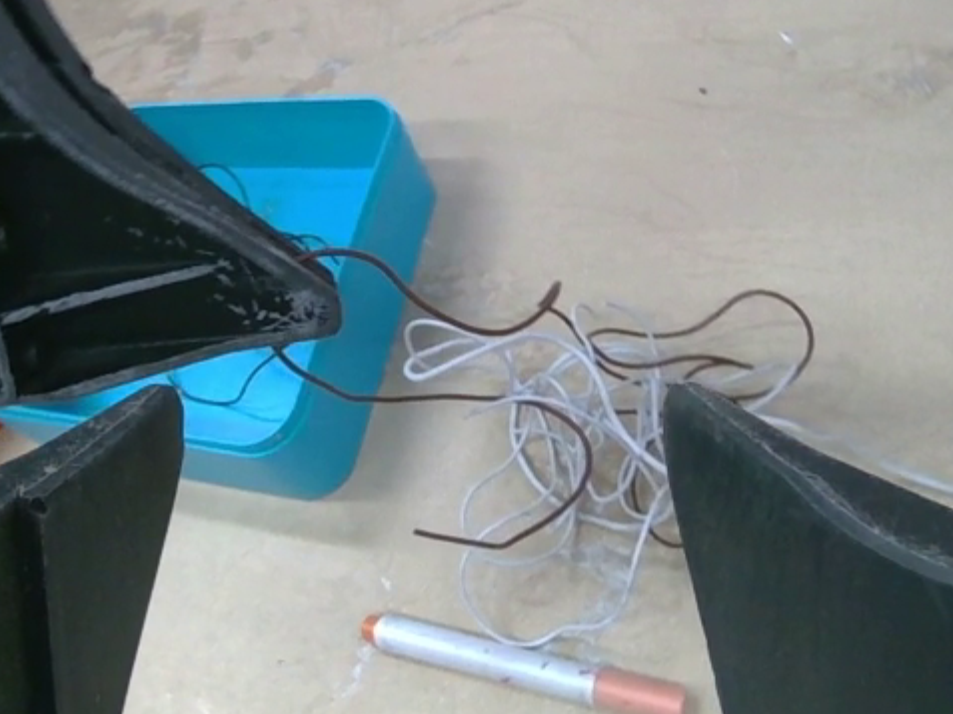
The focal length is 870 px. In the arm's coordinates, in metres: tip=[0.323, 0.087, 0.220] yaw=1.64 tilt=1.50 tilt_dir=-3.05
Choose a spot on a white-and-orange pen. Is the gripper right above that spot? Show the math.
White-and-orange pen: pixel (592, 687)
Spot straight below the gripper: (605, 662)
Offset right in the picture ≈ -0.006 m
Offset up in the picture ≈ -0.009 m
Picture right, in the arm's axes = (cos(yaw), sin(yaw)) = (cos(1.64), sin(1.64)) = (-0.069, 0.998)
Picture up, in the arm's axes = (-sin(yaw), cos(yaw)) = (-0.998, -0.069)
Move = offset right * picture right + offset up * picture up = -0.006 * (-0.069, 0.998) + (-0.009) * (-0.998, -0.069) = (0.009, -0.005) m
Goal = tip + move = (0.323, 0.087) + (0.009, -0.005) = (0.332, 0.082) m
Distance to move = sqrt(0.009^2 + (-0.005)^2) = 0.010 m
Lined up (within 0.02 m)? 0.010 < 0.02, so yes
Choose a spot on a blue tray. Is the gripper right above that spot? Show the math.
Blue tray: pixel (310, 159)
Spot straight below the gripper: (605, 662)
Offset right in the picture ≈ -0.128 m
Offset up in the picture ≈ 0.268 m
Picture right, in the arm's axes = (cos(yaw), sin(yaw)) = (cos(1.64), sin(1.64)) = (-0.069, 0.998)
Picture up, in the arm's axes = (-sin(yaw), cos(yaw)) = (-0.998, -0.069)
Move = offset right * picture right + offset up * picture up = -0.128 * (-0.069, 0.998) + 0.268 * (-0.998, -0.069) = (-0.259, -0.146) m
Goal = tip + move = (0.323, 0.087) + (-0.259, -0.146) = (0.064, -0.059) m
Distance to move = sqrt((-0.259)^2 + (-0.146)^2) = 0.297 m
Lined up (within 0.02 m)? 0.297 >= 0.02, so no
